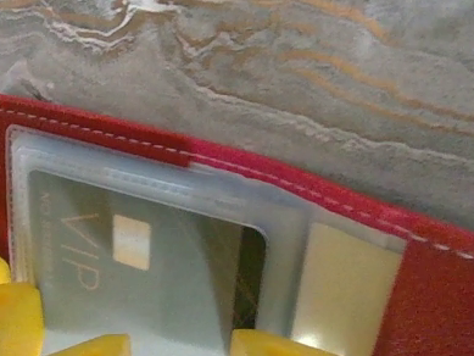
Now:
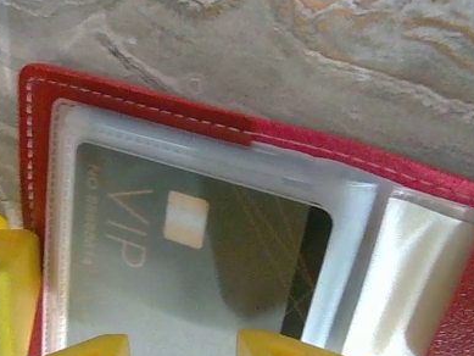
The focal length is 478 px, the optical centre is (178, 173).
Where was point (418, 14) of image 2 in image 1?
[288, 46]
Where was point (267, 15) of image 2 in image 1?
[158, 55]
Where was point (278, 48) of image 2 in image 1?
[172, 85]
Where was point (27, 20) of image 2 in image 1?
out of view
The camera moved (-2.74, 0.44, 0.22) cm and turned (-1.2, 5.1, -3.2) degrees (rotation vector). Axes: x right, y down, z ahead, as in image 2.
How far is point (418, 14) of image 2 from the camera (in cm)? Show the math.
In image 1: (288, 46)
Lens distortion: small
Corrected for the turn = (288, 46) rotated by (1.2, -5.1, 3.2) degrees = (252, 43)
Disparity in x = 252 - 418 = -166 px
Pixels from centre = 252 - 178 = 74 px
Depth = (focal length * move right - pixels from centre * move ahead) / disparity = (478 * (-2.74) - 74 * 0.22) / (-166) = (-1309.72 - 16.28) / (-166) = -1326 / (-166) = 8.0 cm
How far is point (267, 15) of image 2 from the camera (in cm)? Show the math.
In image 1: (158, 55)
Lens distortion: small
Corrected for the turn = (158, 55) rotated by (1.2, -5.1, 3.2) degrees = (122, 41)
Disparity in x = 122 - 267 = -145 px
Pixels from centre = 122 - 178 = -56 px
Depth = (focal length * move right - pixels from centre * move ahead) / disparity = (478 * (-2.74) - (-56) * 0.22) / (-145) = (-1309.72 - (-12.32)) / (-145) = -1297.4 / (-145) = 8.9 cm
